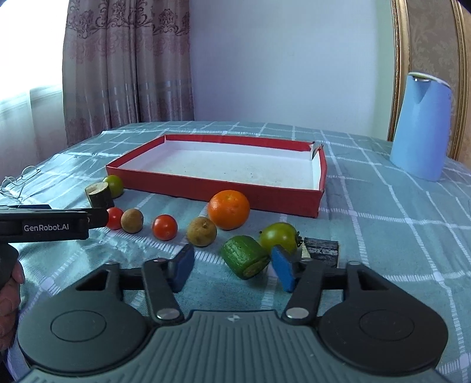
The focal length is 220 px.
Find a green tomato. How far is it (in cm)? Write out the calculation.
Position in the image: (279, 238)
Endpoints: (258, 237), (297, 237)
Apparent span = 297 - 258 = 39 px
Actual span ~ 3.5 cm
Distance = focal length * actual span / apparent span = 220 * 3.5 / 39 = 19.7 cm
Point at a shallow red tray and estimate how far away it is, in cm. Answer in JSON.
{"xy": [206, 185], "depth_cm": 26.0}
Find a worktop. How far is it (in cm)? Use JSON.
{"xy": [383, 224], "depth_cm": 22.7}
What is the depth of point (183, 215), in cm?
25.4
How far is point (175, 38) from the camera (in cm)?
112.4
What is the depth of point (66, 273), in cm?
16.0
